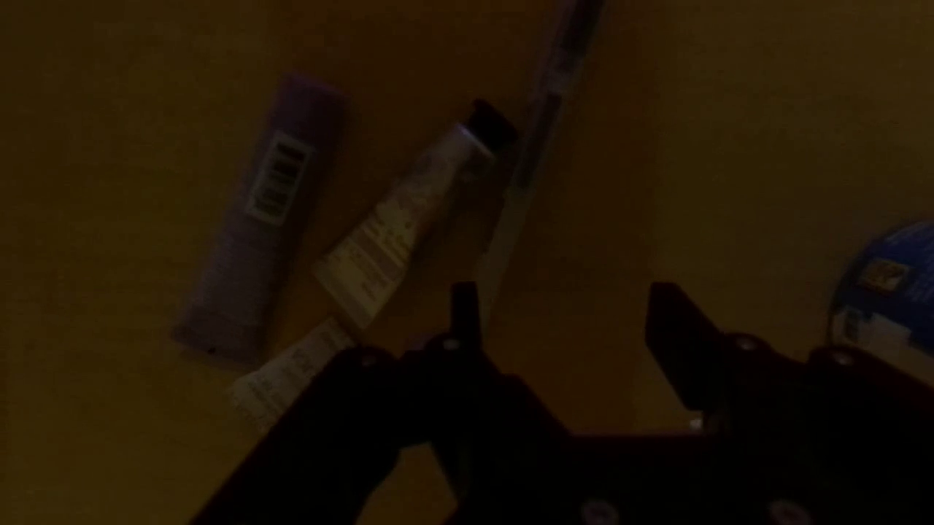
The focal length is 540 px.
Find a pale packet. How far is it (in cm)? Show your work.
Position in the image: (292, 372)
Opposite edges: (244, 413), (337, 321)
Span in pixels = √((337 - 244)² + (413 - 321)²) = 131 px
Actual span ≈ 4.7 cm
Distance = focal length · actual span / span in pixels = 540 · 4.7 / 131 = 19.4 cm
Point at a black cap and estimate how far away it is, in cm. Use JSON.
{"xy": [492, 127], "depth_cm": 16.0}
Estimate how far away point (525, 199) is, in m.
0.176
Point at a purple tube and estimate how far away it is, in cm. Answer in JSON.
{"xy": [251, 240], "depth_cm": 15.9}
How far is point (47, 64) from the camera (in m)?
0.157
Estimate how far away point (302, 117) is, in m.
0.150
